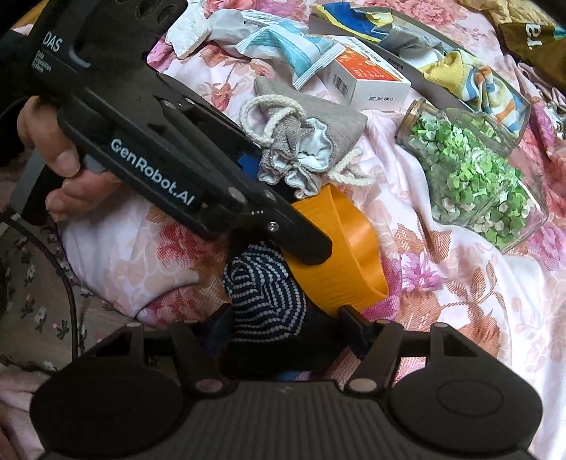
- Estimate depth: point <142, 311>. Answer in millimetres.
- 157 millimetres
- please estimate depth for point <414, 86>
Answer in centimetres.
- 25.8 centimetres
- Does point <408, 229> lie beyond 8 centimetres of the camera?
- yes
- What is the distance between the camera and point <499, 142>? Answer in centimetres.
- 18.6 centimetres
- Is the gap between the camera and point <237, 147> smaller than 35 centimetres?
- yes
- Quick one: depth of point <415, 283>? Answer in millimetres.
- 178 millimetres
